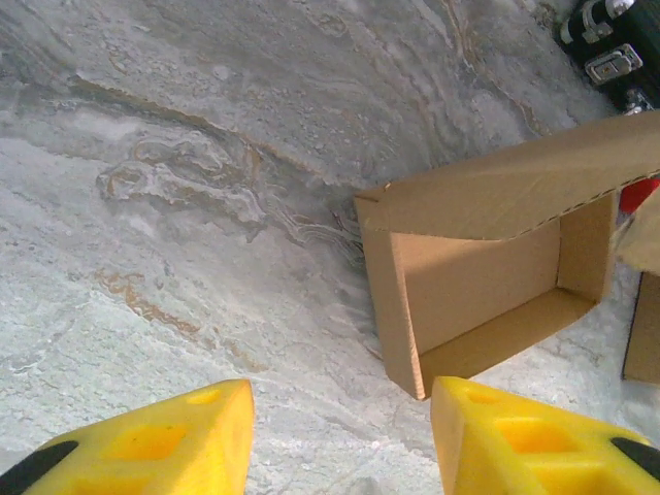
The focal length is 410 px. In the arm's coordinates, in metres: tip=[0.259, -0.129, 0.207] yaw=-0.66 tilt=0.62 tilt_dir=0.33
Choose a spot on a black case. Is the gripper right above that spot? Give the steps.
Black case: pixel (611, 36)
Spot straight below the gripper: (235, 315)
Error right in the picture ≈ 0.305 m
Error up in the picture ≈ 0.232 m
Picture right, in the arm's axes = (cos(yaw), sin(yaw)) = (cos(-0.66), sin(-0.66)) = (0.790, -0.613)
Picture up, in the arm's axes = (-sin(yaw), cos(yaw)) = (0.613, 0.790)
Move = error right × picture right + error up × picture up = 0.305 × (0.790, -0.613) + 0.232 × (0.613, 0.790) = (0.383, -0.004) m
New position = tip + move = (0.259, -0.129) + (0.383, -0.004) = (0.642, -0.133) m
Distance to move = √(0.383² + (-0.004)²) = 0.383 m
Lined up (within 0.02 m)? 0.383 ≥ 0.02, so no
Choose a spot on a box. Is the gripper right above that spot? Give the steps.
Box: pixel (532, 248)
Spot straight below the gripper: (235, 315)
Error right in the picture ≈ 0.251 m
Error up in the picture ≈ 0.050 m
Picture right, in the arm's axes = (cos(yaw), sin(yaw)) = (cos(-0.66), sin(-0.66)) = (0.790, -0.613)
Picture up, in the arm's axes = (-sin(yaw), cos(yaw)) = (0.613, 0.790)
Move = error right × picture right + error up × picture up = 0.251 × (0.790, -0.613) + 0.050 × (0.613, 0.790) = (0.229, -0.114) m
New position = tip + move = (0.259, -0.129) + (0.229, -0.114) = (0.488, -0.243) m
Distance to move = √(0.229² + (-0.114)²) = 0.256 m
Lined up (within 0.02 m)? 0.256 ≥ 0.02, so no
